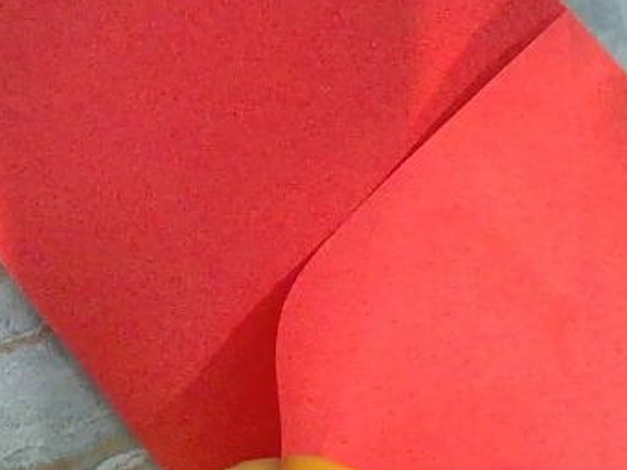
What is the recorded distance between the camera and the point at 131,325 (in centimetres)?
9.1

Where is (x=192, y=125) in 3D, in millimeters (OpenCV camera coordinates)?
(-17, -15, 98)

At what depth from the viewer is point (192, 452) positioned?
0.092 metres

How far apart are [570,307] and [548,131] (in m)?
0.028

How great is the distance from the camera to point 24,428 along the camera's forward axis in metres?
0.086

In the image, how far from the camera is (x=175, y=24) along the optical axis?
3.89 inches

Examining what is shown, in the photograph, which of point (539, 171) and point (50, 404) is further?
point (539, 171)

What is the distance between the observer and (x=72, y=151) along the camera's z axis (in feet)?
0.298

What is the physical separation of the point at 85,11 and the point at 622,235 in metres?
0.090

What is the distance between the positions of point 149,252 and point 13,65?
0.029m

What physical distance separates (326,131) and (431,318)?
0.031 metres

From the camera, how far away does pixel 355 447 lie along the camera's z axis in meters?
0.099

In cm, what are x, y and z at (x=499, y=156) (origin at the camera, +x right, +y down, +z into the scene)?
(2.9, -1.2, 11.5)

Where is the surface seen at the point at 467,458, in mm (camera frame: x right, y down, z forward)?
(22, 32, 104)

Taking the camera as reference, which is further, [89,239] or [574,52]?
[574,52]

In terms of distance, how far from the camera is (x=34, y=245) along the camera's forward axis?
0.288 feet

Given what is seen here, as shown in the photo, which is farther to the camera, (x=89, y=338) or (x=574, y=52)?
(x=574, y=52)

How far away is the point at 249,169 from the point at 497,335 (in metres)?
0.044

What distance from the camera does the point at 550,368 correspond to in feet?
0.366

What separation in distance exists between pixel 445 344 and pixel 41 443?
0.186ft

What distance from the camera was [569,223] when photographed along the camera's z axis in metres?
0.117
